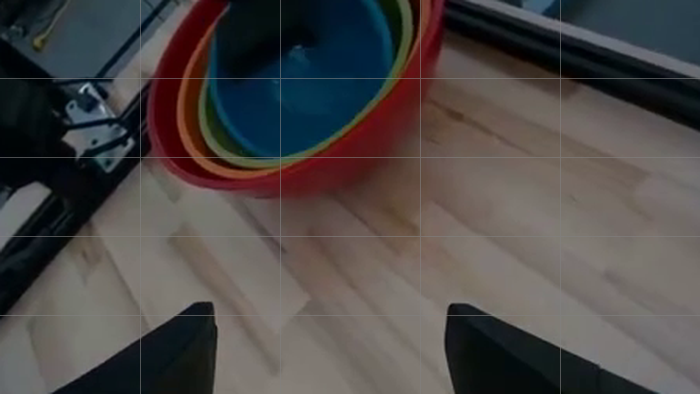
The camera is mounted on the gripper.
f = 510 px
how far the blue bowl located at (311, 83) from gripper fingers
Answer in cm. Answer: 37.0
